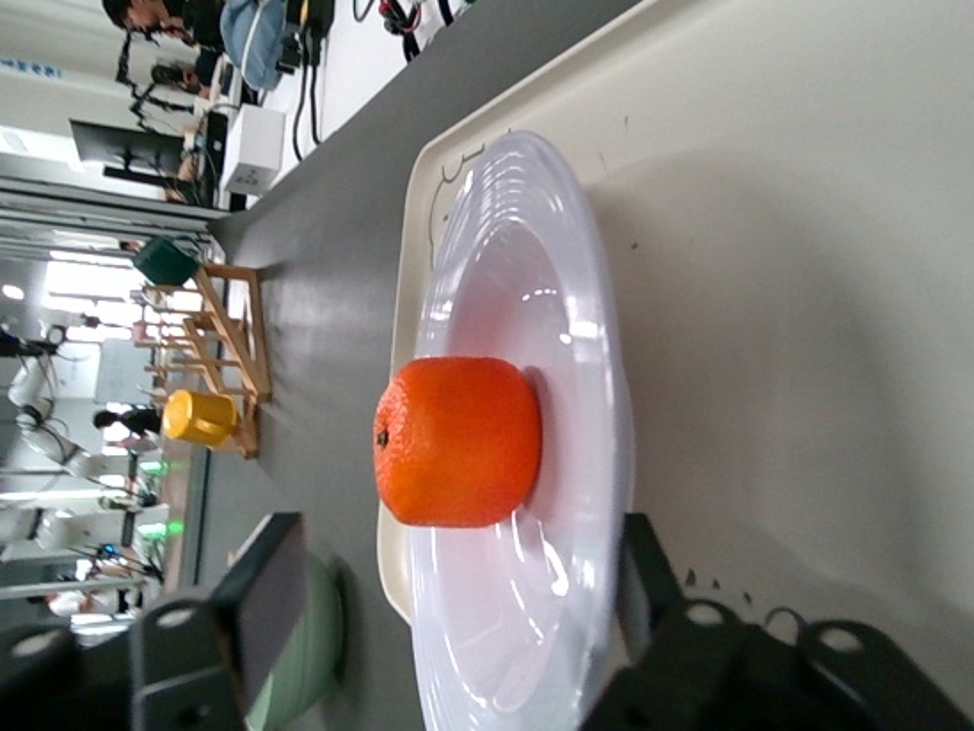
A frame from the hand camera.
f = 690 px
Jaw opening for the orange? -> roughly 6.1 cm
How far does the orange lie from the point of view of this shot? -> roughly 23.4 cm
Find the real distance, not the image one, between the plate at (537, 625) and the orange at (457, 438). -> roughly 6.8 cm
